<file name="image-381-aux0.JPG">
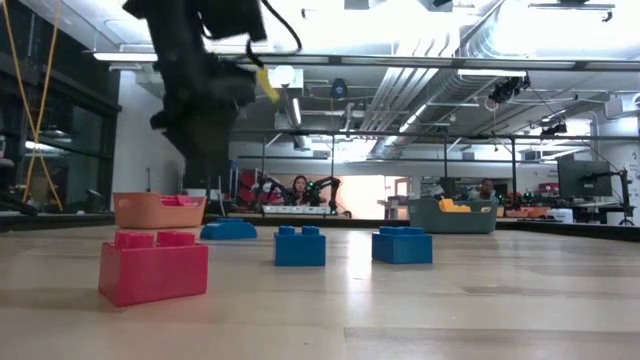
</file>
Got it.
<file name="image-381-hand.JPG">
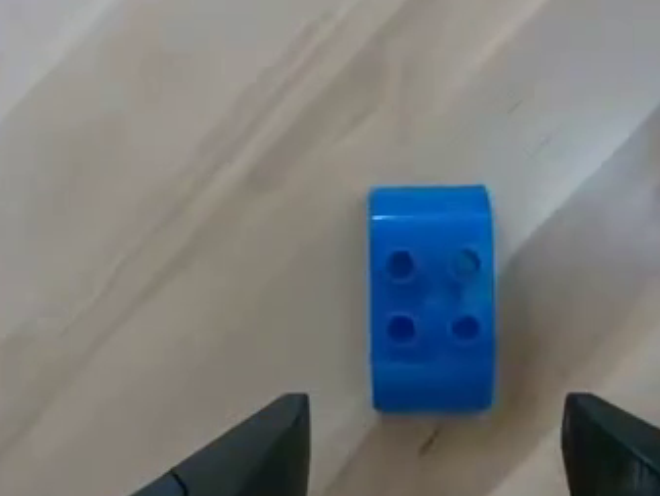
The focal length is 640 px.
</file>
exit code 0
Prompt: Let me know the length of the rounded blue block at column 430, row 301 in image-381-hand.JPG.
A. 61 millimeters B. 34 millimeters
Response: A.

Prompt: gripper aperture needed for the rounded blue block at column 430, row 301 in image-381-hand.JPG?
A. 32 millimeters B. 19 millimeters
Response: A.

